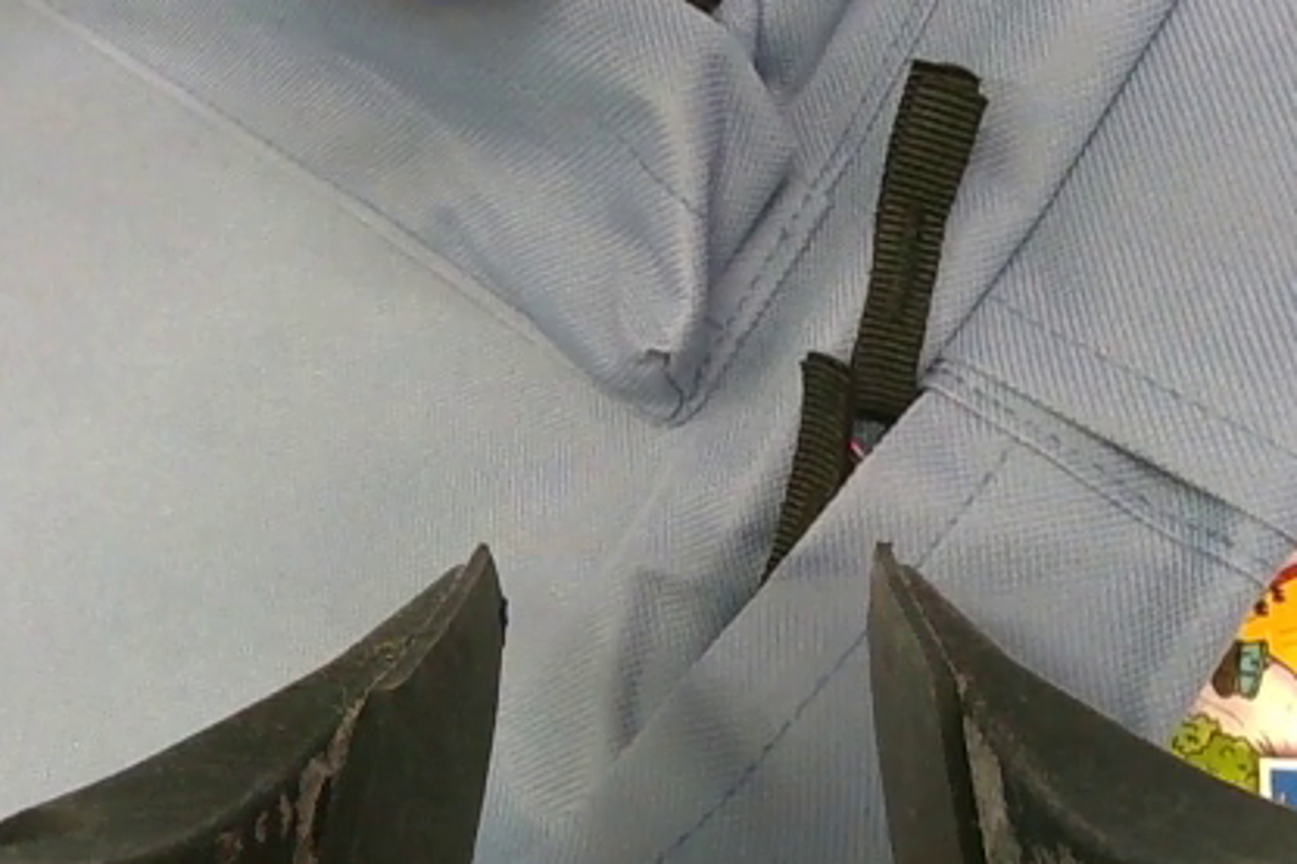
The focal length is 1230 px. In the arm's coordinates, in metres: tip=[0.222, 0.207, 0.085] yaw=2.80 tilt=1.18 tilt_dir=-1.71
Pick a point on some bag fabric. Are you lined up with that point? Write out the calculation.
Bag fabric: pixel (166, 313)
Going straight down, the gripper lands at: (751, 616)
Error right in the picture ≈ -0.118 m
Error up in the picture ≈ 0.062 m
Picture right, in the arm's axes = (cos(yaw), sin(yaw)) = (cos(2.80), sin(2.80)) = (-0.942, 0.335)
Picture up, in the arm's axes = (-sin(yaw), cos(yaw)) = (-0.335, -0.942)
Move = error right × picture right + error up × picture up = -0.118 × (-0.942, 0.335) + 0.062 × (-0.335, -0.942) = (0.090, -0.098) m
Goal = tip + move = (0.222, 0.207) + (0.090, -0.098) = (0.312, 0.109) m
Length of the move = √(0.090² + (-0.098)²) = 0.133 m
Lined up (within 0.02 m)? 0.133 ≥ 0.02, so no
